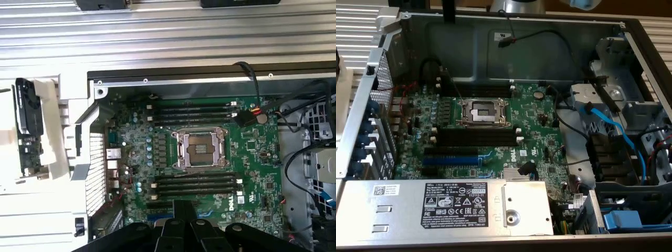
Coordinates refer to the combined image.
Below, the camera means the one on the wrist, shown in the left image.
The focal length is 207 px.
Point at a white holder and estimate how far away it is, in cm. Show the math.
Location: (55, 136)
Opposite edges: (41, 80), (56, 178)
Apparent size = sqrt((56 - 41)**2 + (178 - 80)**2) = 99 px
True size ~ 18.3 cm
Distance from the camera = focal length * true size / apparent size = 207 * 18.3 / 99 = 38.3 cm
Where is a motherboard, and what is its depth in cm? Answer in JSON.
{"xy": [252, 157], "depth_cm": 37.3}
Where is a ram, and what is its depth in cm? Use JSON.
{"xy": [197, 118], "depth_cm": 37.5}
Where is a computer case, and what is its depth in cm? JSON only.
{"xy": [157, 79], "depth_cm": 22.6}
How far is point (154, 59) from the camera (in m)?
0.399
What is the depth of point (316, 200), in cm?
34.5
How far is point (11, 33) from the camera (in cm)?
40.4
